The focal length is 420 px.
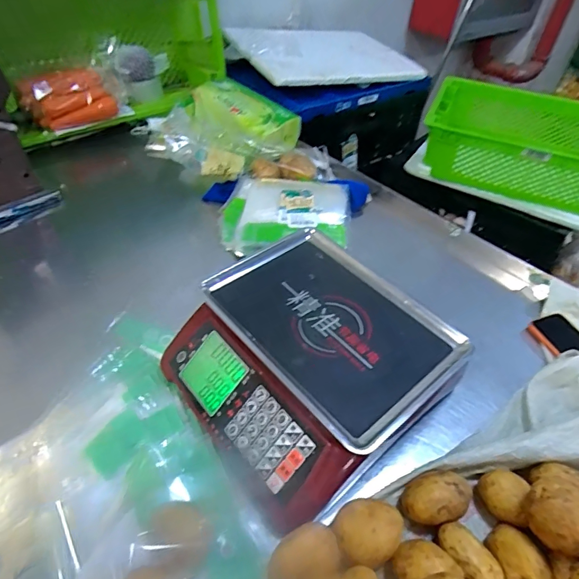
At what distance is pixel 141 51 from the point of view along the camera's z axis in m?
0.919

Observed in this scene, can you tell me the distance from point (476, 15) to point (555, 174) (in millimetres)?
693

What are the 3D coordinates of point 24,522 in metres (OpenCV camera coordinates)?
(-0.289, 0.254, 0.462)

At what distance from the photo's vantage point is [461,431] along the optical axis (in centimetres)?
60.7

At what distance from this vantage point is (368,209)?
0.957m

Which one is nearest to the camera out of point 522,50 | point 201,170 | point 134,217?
point 201,170

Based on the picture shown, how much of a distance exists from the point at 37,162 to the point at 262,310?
2.026 ft

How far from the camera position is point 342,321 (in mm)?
598

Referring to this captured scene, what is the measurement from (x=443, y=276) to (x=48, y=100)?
34.85 inches

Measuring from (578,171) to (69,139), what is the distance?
1193 millimetres

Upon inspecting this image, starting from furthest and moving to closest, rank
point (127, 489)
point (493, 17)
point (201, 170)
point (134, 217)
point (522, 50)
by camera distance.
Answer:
1. point (522, 50)
2. point (493, 17)
3. point (134, 217)
4. point (201, 170)
5. point (127, 489)

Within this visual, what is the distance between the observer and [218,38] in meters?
1.017

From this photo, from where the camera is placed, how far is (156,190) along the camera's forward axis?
1.109 m

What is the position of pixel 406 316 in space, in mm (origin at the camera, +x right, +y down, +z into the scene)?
(169, 39, 613)

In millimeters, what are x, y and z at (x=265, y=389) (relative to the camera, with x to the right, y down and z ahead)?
(-31, 130, 549)

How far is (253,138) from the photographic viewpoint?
3.088ft

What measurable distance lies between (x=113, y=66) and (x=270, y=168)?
40.0 cm

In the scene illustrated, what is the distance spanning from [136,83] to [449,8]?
964 mm

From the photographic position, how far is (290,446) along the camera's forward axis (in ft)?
1.693

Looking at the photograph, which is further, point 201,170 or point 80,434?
point 201,170

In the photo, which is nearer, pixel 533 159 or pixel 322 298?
pixel 322 298

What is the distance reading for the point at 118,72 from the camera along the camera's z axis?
3.090 feet

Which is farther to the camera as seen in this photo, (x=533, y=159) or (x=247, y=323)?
(x=533, y=159)
